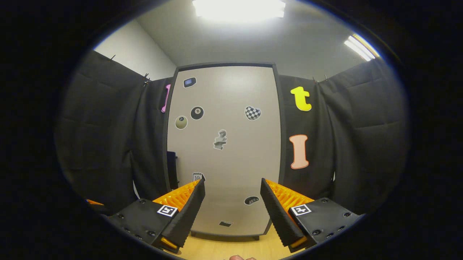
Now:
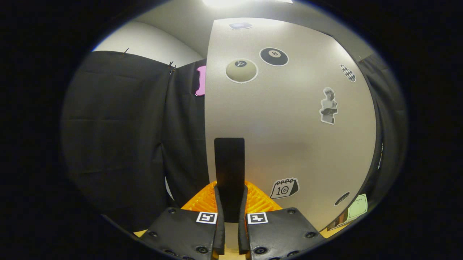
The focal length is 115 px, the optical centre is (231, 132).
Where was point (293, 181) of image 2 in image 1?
[199, 173]
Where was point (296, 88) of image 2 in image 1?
[201, 131]
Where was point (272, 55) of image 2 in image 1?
[196, 112]
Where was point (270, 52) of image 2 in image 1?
[196, 110]
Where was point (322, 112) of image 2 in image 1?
[215, 143]
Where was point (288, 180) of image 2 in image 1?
[197, 172]
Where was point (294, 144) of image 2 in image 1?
[197, 156]
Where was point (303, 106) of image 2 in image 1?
[202, 140]
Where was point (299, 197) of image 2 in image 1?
[205, 182]
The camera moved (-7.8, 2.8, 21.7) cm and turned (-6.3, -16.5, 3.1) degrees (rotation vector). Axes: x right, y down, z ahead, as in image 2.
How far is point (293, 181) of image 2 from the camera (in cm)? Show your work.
Same point in image 1: (199, 173)
Lens distortion: too large to triangulate
Depth ≈ 12.9 cm
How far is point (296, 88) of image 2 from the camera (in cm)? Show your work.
Same point in image 1: (201, 131)
Lens distortion: too large to triangulate
Depth ≈ 12.3 cm
